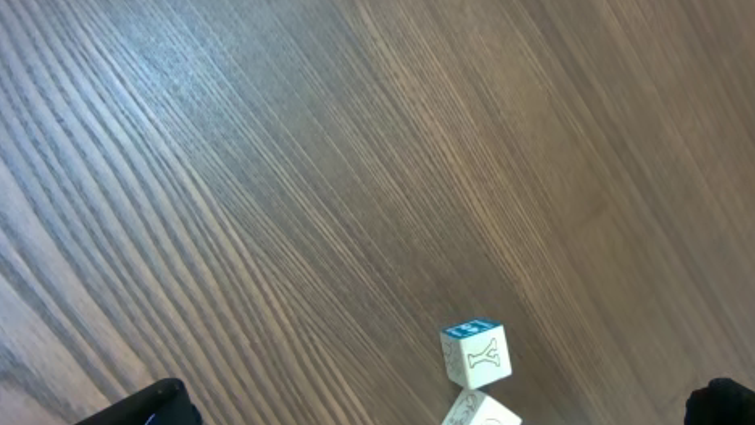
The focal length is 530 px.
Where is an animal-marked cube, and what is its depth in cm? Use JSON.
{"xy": [475, 349], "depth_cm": 29.9}
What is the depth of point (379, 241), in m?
0.31
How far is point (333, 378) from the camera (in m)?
0.29
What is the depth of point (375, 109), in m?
0.31
